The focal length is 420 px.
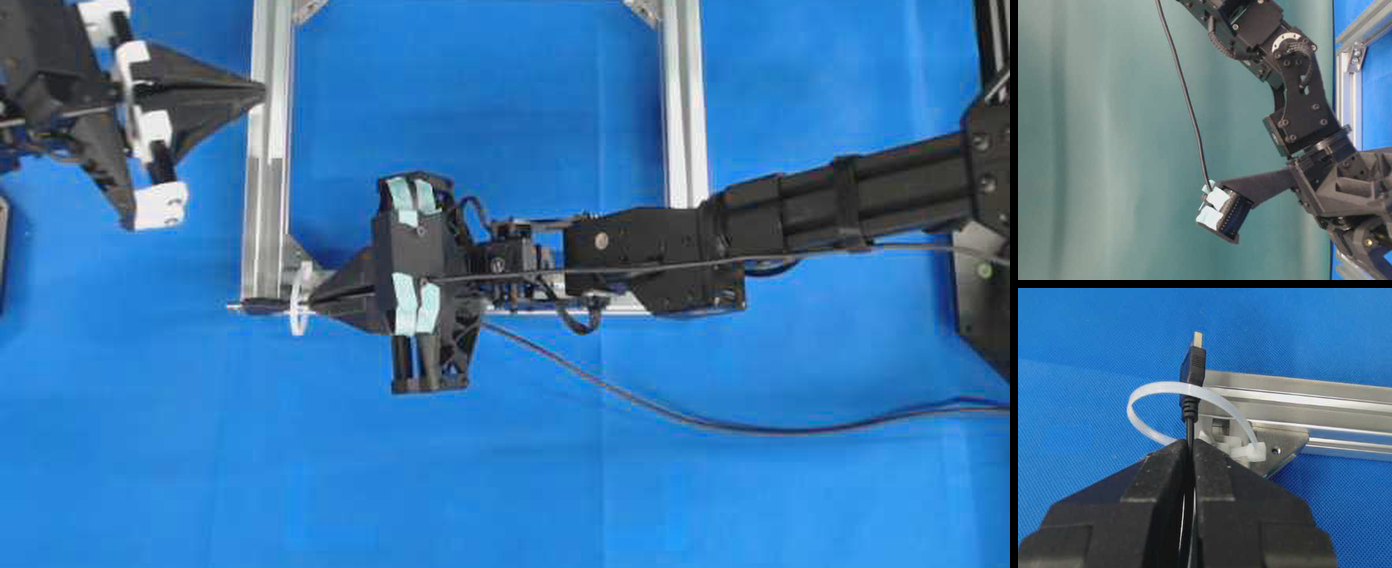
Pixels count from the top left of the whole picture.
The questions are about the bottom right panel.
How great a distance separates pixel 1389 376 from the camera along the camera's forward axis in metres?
0.26

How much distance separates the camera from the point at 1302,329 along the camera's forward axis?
0.28m

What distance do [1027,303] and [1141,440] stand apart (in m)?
0.13

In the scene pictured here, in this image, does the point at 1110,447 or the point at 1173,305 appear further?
the point at 1173,305

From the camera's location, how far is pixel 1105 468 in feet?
0.70

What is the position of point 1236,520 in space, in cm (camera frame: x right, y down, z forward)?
(0.6, 1.8, 7.9)

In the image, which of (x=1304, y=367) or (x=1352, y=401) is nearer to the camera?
(x=1352, y=401)

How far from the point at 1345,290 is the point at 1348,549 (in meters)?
0.19

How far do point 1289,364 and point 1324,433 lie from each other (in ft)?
0.23

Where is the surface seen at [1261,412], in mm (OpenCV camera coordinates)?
(27, -8, 202)

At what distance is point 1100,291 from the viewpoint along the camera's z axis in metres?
0.28

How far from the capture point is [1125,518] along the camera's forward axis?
77 mm

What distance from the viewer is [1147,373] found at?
247mm

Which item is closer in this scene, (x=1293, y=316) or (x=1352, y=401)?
(x=1352, y=401)

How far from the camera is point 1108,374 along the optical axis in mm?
244

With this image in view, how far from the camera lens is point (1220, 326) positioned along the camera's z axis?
27.3cm

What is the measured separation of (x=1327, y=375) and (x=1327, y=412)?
0.06 metres
